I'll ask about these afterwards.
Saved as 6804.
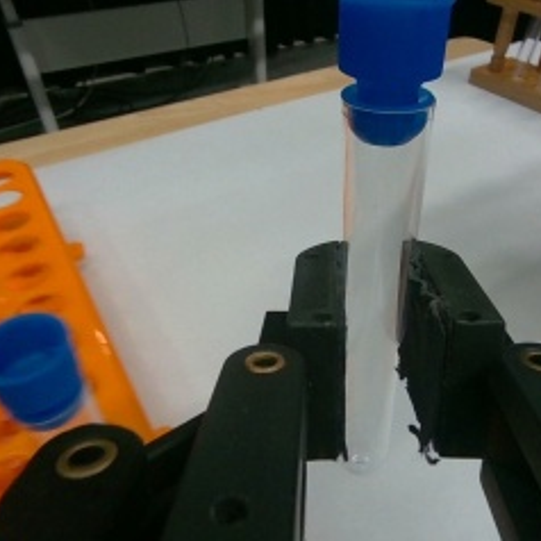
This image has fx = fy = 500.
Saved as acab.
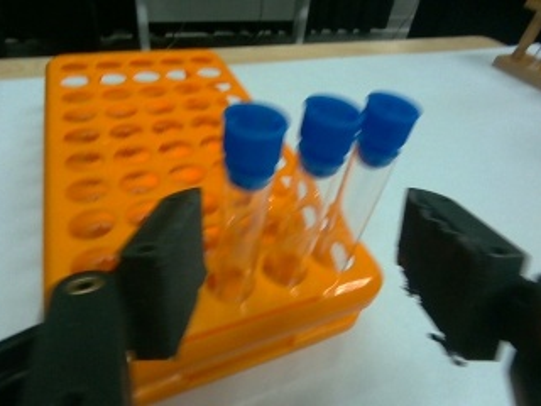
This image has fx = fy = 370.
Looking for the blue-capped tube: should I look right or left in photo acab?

Right.

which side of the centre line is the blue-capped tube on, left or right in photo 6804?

Right.

